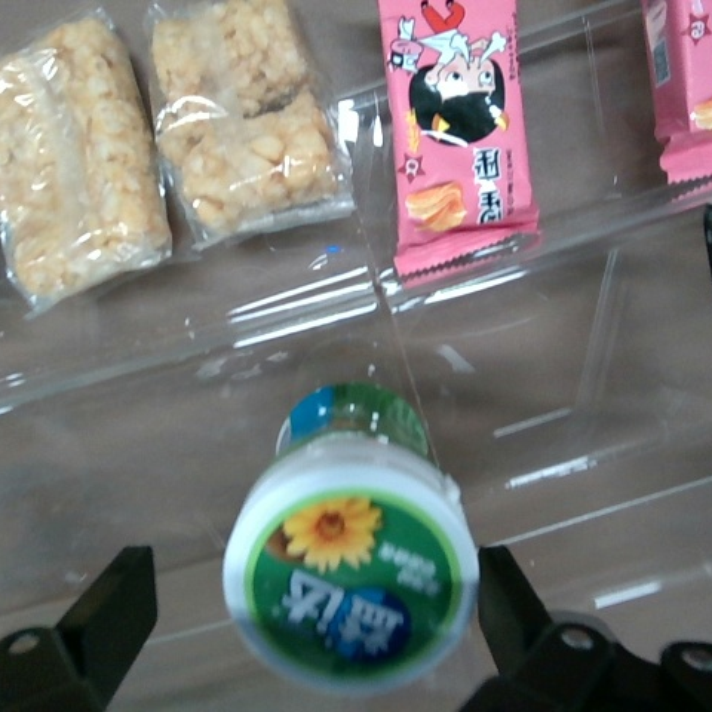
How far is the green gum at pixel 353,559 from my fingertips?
3.8 centimeters

